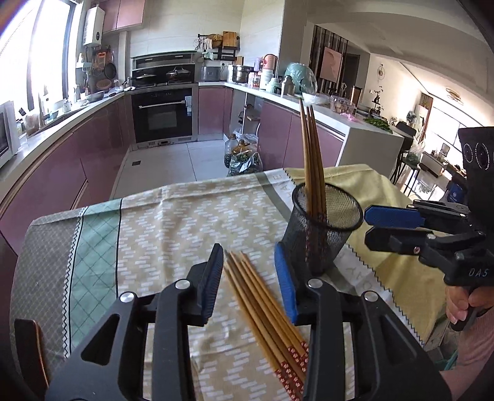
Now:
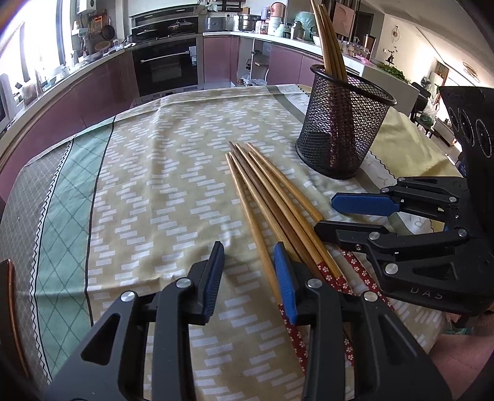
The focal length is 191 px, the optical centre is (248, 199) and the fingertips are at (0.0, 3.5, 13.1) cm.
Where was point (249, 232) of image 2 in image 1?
[242, 326]
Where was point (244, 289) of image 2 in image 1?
[238, 363]
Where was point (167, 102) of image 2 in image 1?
[168, 195]
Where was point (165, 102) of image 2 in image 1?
[166, 194]
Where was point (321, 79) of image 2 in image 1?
[297, 216]
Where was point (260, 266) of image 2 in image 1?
[249, 348]
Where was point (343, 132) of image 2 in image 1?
[317, 243]
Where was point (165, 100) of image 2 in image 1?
[166, 192]
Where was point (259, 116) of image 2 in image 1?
[248, 217]
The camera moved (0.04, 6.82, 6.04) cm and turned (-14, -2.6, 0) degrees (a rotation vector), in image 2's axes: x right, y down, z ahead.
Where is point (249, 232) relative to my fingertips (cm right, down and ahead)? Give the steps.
In image 1: (242, 326)
Lens distortion: too large to triangulate
Estimated depth ≈ 14.0 cm
Right of the camera = (x − centre x) × depth / focal length = (249 − 248) × 14.0 / 191 = 0.1 cm
Down from the camera = (y − centre y) × depth / focal length = (232 − 199) × 14.0 / 191 = 2.4 cm
Offset = (right, down, depth) − fingertips = (0.1, 2.4, 14.0) − (0.0, 3.5, 13.1) = (0.1, -1.1, 0.9) cm
If I closed now, would that point be between the fingertips? maybe
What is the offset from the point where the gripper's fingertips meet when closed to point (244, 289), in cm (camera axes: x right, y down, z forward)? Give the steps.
In image 1: (238, 363)
Lens distortion: too large to triangulate
Estimated depth ≈ 11.3 cm
Right of the camera ≈ -0.3 cm
Down from the camera ≈ 5.8 cm
Offset = (right, down, depth) − fingertips = (-0.3, 5.8, 11.3) − (0.0, 3.5, 13.1) = (-0.3, 2.3, -1.8) cm
If I closed now, would that point be between the fingertips? maybe
